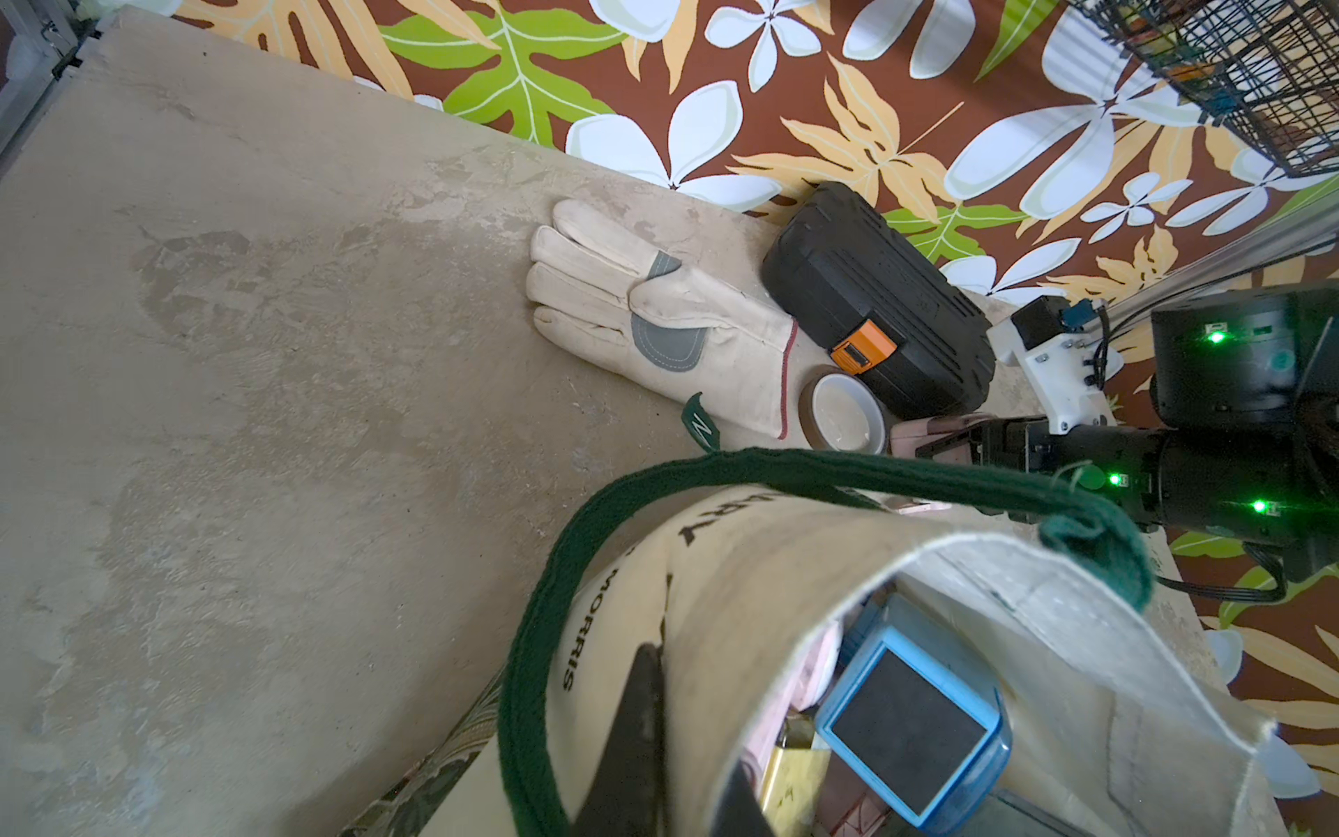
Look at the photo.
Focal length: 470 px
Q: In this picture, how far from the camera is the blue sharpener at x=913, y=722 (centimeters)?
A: Around 18.2 cm.
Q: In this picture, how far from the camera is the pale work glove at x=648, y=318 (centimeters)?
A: Around 38.9 cm.
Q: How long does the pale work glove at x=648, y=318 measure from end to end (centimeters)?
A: Around 24.5 cm.
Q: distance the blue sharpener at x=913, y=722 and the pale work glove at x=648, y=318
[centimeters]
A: Around 30.0 cm.
